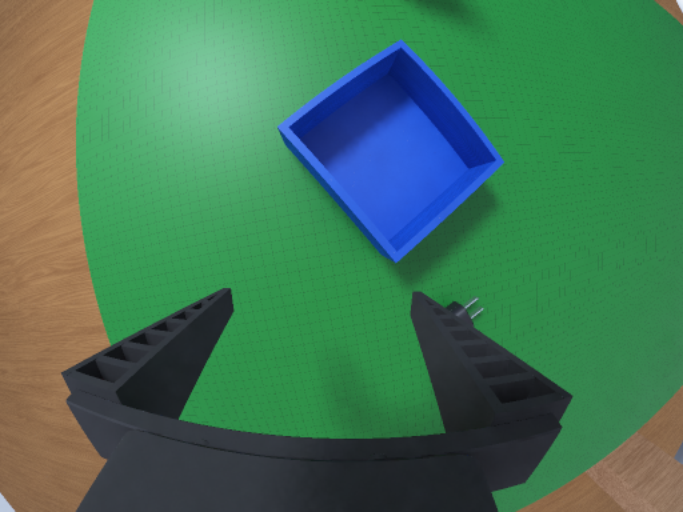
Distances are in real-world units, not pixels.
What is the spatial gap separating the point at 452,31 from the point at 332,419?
0.423 meters

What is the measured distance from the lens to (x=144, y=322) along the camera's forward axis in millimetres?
250

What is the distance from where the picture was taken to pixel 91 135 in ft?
0.727

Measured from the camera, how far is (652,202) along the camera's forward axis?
0.286 meters

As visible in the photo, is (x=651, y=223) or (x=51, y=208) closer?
(x=651, y=223)

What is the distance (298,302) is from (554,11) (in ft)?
1.645

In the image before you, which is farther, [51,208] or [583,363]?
[51,208]

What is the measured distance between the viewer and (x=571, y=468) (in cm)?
33.8

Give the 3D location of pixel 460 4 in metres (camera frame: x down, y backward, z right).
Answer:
(-0.280, -0.234, 0.133)

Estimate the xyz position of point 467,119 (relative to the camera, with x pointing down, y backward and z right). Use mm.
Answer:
(-105, -201, 97)

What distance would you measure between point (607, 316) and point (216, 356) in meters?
0.490

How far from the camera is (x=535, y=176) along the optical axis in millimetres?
263

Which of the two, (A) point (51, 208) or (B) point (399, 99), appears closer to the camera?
(B) point (399, 99)

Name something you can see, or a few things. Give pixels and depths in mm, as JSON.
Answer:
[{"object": "bin", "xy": [391, 148], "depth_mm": 247}]

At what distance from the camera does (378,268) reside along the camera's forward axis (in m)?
0.261

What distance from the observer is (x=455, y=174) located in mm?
254

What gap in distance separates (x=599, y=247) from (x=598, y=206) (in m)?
0.052

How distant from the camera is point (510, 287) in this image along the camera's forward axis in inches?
10.83
